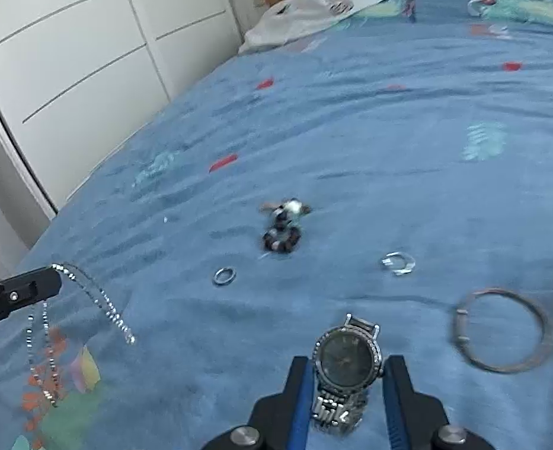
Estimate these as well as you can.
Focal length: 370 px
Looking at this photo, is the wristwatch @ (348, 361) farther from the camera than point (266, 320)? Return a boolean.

False

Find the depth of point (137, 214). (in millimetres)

Close to 508 mm.

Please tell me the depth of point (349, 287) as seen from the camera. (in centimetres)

27.3 cm from the camera.

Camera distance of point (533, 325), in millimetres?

It's roughly 189 mm from the lens.

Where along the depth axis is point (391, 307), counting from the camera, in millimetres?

Around 245 mm.

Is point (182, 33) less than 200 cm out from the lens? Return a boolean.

True

